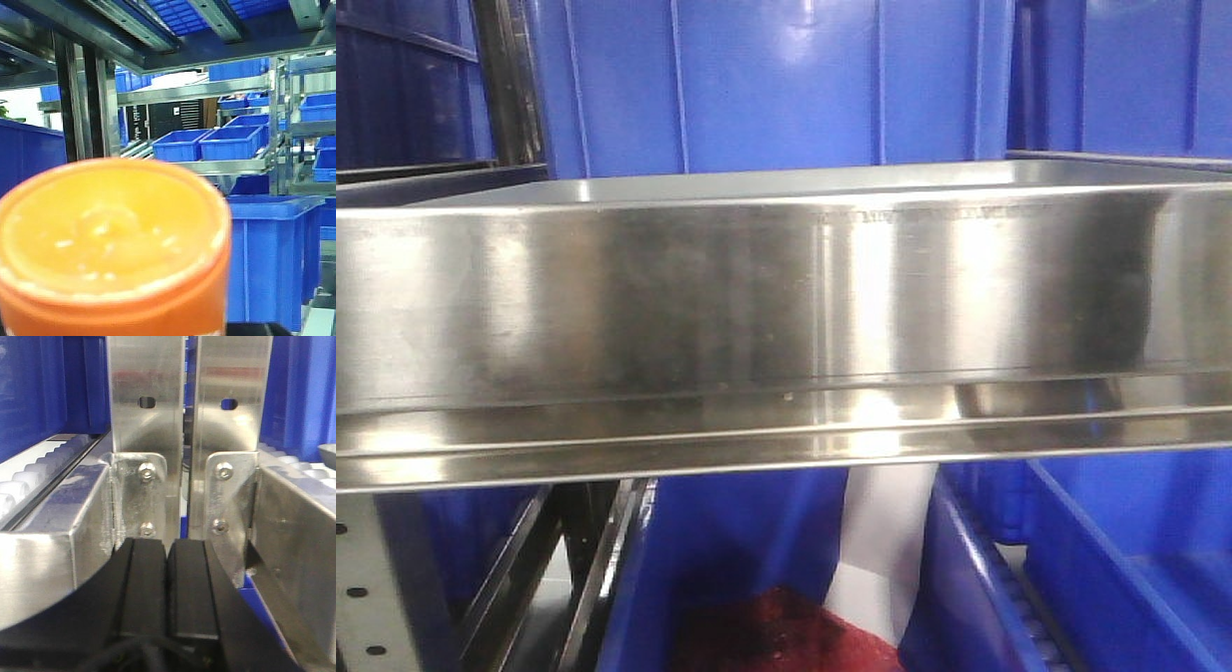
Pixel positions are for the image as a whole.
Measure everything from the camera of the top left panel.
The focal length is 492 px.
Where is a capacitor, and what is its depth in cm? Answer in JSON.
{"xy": [109, 300], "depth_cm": 7.3}
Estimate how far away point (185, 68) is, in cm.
102.4
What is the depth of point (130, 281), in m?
0.075
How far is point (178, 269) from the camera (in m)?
0.076
